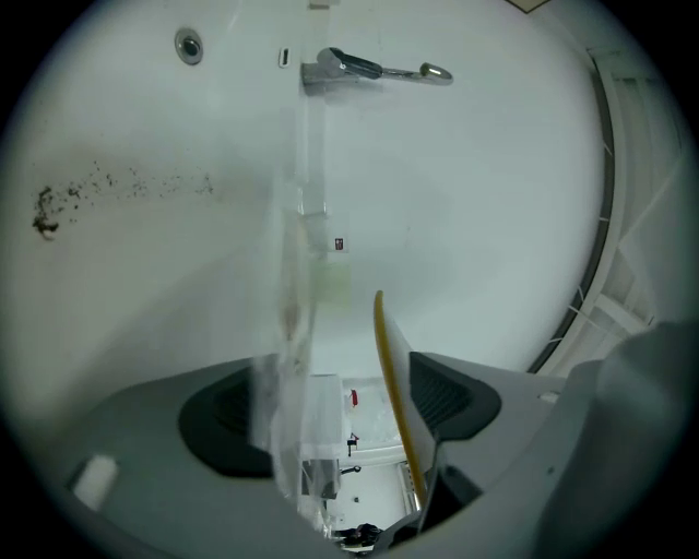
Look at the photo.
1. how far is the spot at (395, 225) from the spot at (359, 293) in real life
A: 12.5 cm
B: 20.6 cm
B
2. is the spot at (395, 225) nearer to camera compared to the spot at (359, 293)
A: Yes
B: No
A
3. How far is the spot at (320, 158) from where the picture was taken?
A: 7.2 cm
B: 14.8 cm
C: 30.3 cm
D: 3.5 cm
C
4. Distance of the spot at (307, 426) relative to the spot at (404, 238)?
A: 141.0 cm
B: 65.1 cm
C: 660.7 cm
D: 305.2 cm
B
